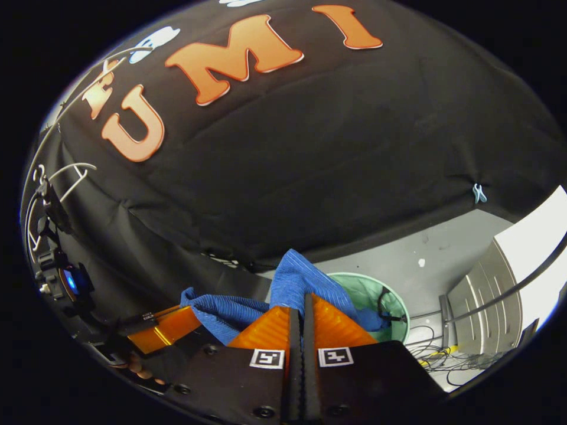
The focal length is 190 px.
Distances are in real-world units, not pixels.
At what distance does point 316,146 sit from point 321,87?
0.22m

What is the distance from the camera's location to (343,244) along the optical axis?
2.889 feet

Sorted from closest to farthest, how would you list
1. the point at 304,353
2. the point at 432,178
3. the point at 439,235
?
1. the point at 304,353
2. the point at 432,178
3. the point at 439,235

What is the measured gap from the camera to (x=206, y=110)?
1.504 feet

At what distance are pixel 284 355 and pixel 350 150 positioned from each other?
62.0 cm

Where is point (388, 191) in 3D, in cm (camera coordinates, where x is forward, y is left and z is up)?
(66.0, -41.4, 9.7)

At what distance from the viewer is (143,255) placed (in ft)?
2.30

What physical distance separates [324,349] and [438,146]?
31.48 inches

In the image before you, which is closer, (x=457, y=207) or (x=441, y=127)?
(x=441, y=127)

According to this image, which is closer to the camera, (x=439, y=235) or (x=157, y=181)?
(x=157, y=181)

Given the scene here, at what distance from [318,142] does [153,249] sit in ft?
2.82

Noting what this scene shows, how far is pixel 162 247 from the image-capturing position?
0.73 meters

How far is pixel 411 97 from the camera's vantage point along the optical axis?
40.0 cm

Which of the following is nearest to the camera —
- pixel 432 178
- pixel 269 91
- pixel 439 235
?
pixel 269 91

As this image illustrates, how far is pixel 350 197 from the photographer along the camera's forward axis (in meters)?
0.69

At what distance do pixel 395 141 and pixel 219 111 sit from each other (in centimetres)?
57.5

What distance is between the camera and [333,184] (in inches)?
25.58

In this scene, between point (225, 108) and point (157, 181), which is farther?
point (157, 181)

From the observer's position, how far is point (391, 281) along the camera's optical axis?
2.425 feet

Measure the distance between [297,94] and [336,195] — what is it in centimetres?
42.5

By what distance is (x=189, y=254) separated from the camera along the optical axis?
808 millimetres

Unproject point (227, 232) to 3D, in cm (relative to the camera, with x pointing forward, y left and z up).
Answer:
(81.4, 25.0, -9.9)

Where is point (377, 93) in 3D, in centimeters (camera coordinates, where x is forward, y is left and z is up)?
(41.8, -27.7, 42.1)
